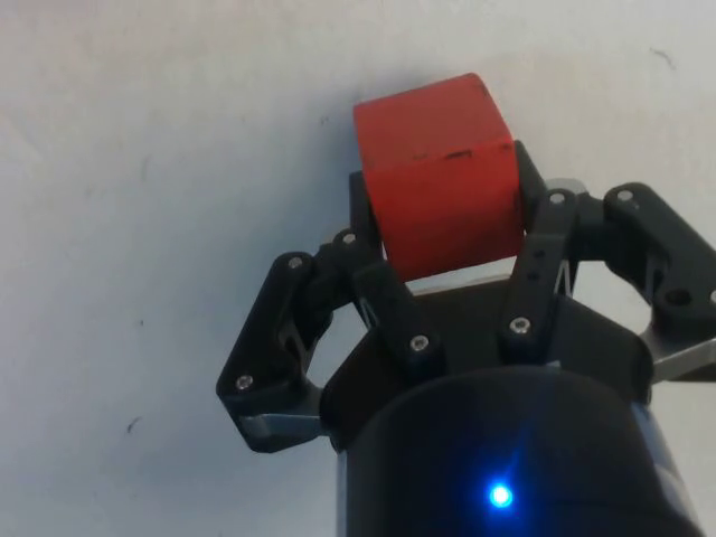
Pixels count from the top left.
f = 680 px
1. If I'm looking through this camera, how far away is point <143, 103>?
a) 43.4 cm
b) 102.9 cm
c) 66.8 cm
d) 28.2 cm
d)
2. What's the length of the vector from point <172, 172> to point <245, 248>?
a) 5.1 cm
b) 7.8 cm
a)
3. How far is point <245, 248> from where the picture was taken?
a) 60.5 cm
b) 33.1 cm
b)
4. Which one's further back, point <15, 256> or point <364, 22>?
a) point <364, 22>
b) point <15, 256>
b)
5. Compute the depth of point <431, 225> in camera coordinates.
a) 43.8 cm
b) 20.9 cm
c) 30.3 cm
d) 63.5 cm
b)
